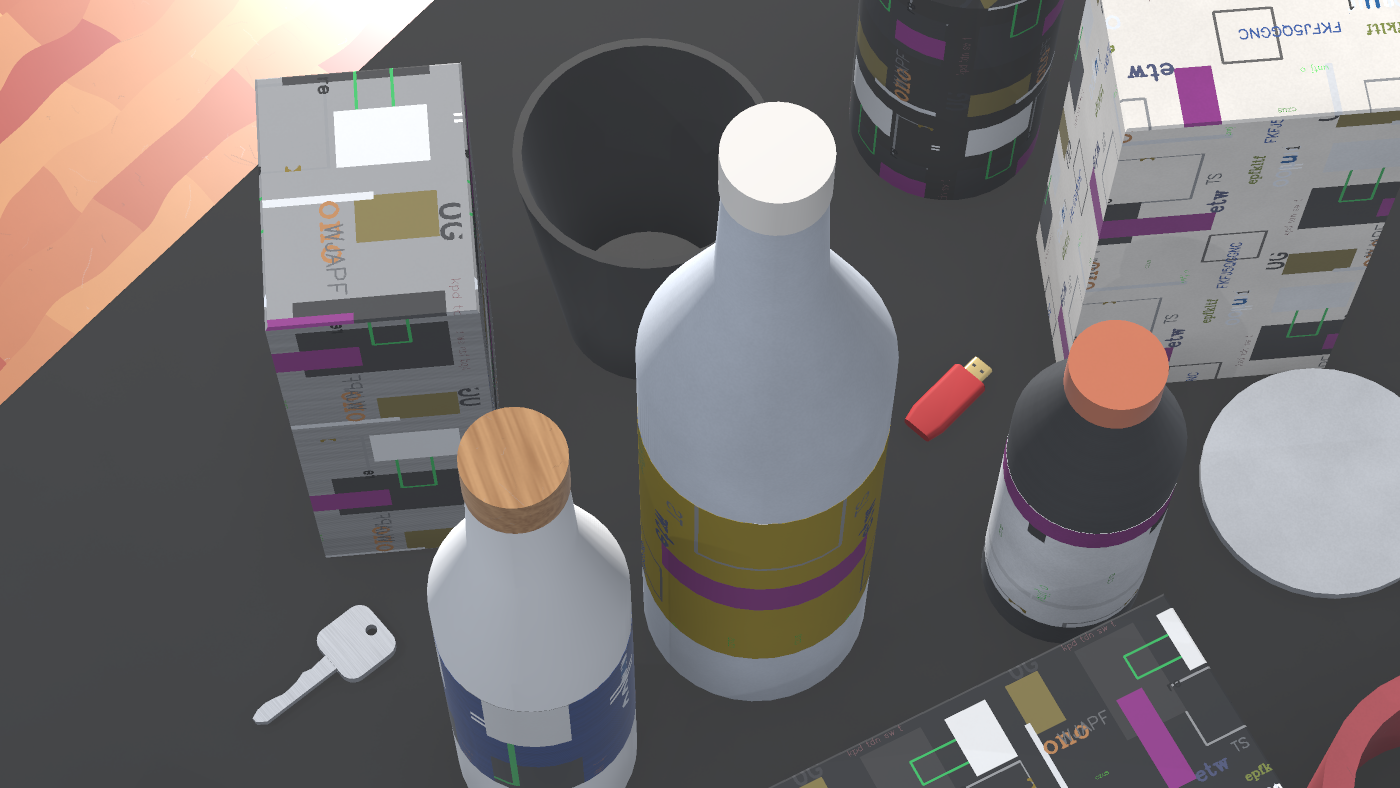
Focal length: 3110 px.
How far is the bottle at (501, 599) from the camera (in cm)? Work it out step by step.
Physical size ~ 5.9 cm
Endpoints: (428, 603), (630, 594)
Apparent size = sqrt((630 - 428)**2 + (603 - 594)**2) = 202 px
Distance from the camera = focal length * physical size / apparent size = 3110 * 5.9 / 202 = 90.8 cm
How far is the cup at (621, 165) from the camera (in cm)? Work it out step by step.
Physical size ~ 10.7 cm
Endpoints: (567, 323), (666, 39)
Apparent size = sqrt((666 - 567)**2 + (323 - 39)**2) = 301 px
Distance from the camera = focal length * physical size / apparent size = 3110 * 10.7 / 301 = 110.6 cm
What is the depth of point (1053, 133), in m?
1.146
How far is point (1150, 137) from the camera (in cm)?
94.2
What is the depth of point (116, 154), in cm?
190.8
